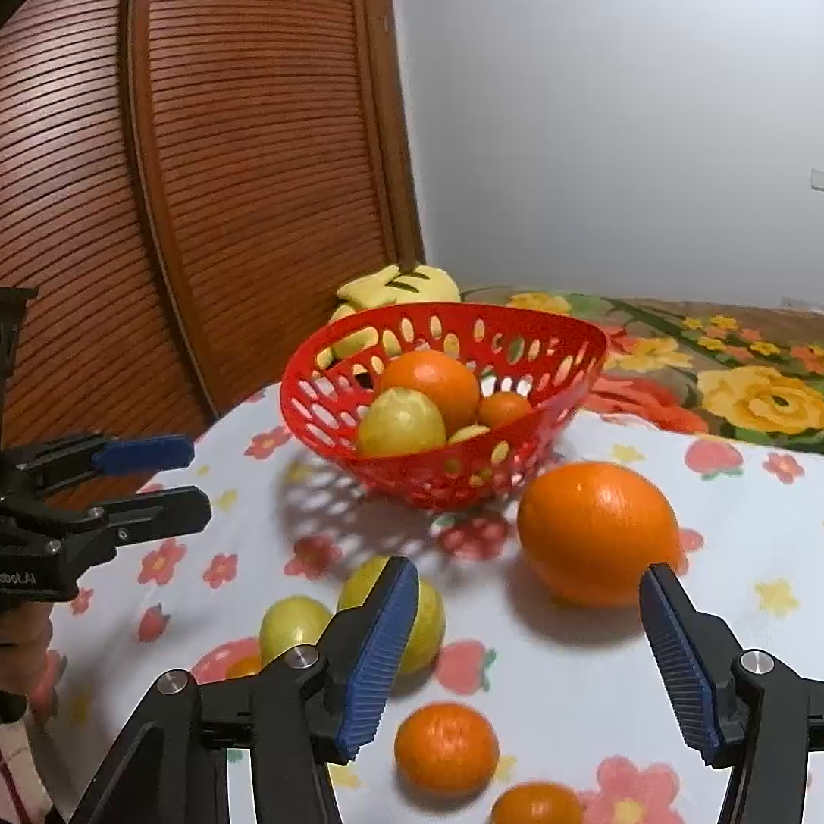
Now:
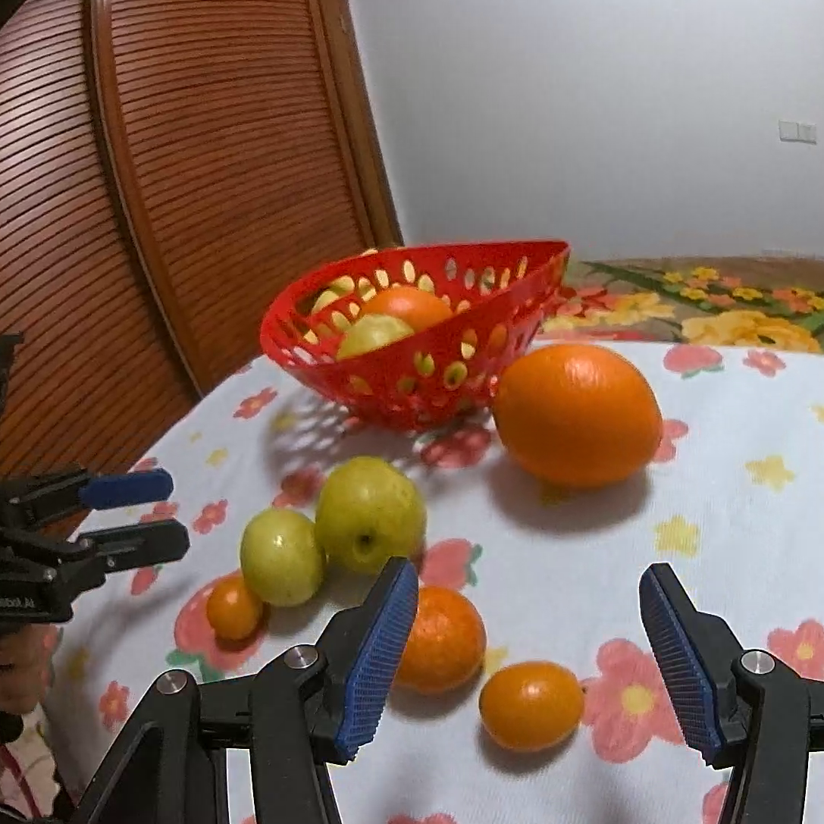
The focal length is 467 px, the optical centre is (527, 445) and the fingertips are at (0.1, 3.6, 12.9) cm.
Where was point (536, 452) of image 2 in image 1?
[557, 565]
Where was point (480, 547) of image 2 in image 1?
[494, 652]
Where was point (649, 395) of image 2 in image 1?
[670, 518]
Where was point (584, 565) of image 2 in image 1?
[592, 680]
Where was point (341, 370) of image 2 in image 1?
[365, 465]
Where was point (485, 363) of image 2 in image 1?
[512, 463]
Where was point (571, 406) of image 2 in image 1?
[598, 541]
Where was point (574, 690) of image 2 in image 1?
[576, 811]
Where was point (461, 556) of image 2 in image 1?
[475, 659]
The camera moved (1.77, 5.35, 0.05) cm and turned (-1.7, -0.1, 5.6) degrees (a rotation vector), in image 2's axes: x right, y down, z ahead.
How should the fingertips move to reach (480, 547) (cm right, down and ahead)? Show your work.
In image 1: (494, 652)
Lens distortion: too large to triangulate
Depth by eye ≈ 23.9 cm
Right of the camera = (x - centre x) · depth / focal length = (480 - 527) · 23.9 / 467 = -2.4 cm
Down from the camera = (y - centre y) · depth / focal length = (547 - 445) · 23.9 / 467 = 5.2 cm
From the fingertips = (right, down, depth) - fingertips = (-2.4, 5.2, 23.9) - (0.1, 3.6, 12.9) = (-2.5, 1.6, 11.0) cm
Between the fingers? no
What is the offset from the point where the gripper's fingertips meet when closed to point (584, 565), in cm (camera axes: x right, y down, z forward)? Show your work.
In image 1: (592, 680)
Lens distortion: too large to triangulate
Depth by eye ≈ 22.0 cm
Right of the camera = (x - centre x) · depth / focal length = (584 - 527) · 22.0 / 467 = 2.7 cm
Down from the camera = (y - centre y) · depth / focal length = (565 - 445) · 22.0 / 467 = 5.7 cm
From the fingertips = (right, down, depth) - fingertips = (2.7, 5.7, 22.0) - (0.1, 3.6, 12.9) = (2.6, 2.1, 9.1) cm
Between the fingers? no
